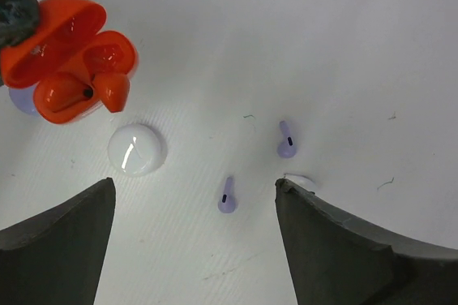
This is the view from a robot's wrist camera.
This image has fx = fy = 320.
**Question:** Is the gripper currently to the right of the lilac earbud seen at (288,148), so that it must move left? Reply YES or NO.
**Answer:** NO.

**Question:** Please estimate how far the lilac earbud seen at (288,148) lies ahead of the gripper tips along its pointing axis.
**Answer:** 9.4 cm ahead.

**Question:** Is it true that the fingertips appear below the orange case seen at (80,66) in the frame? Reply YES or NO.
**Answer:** YES.

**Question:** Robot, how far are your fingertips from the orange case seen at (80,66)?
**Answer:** 7.1 cm, roughly.

